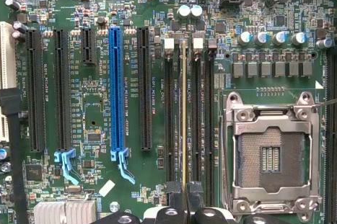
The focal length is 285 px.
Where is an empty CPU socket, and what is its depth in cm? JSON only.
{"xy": [268, 152], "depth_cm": 21.7}
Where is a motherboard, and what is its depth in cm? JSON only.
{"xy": [89, 97], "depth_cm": 21.6}
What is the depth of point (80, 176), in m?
0.219
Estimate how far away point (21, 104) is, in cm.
21.2
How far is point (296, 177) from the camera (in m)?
0.218
